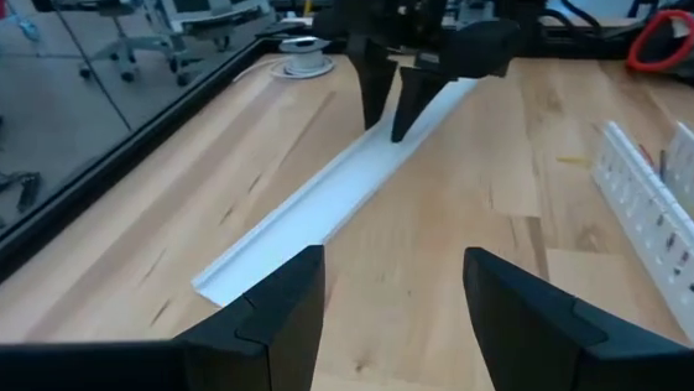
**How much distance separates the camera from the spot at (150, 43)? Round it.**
117 in

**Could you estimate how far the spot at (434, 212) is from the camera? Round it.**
12 in

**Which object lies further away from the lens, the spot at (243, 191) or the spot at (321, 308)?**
the spot at (243, 191)

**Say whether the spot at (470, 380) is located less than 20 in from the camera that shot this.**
yes

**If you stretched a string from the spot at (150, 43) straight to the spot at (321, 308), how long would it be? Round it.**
134 in

